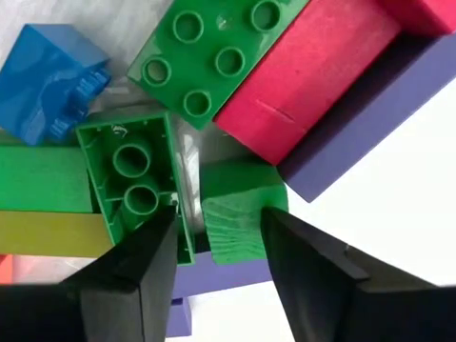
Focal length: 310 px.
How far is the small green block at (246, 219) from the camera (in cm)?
11.9
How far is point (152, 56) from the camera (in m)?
0.10
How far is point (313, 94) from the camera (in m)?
0.10
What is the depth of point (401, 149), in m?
0.13
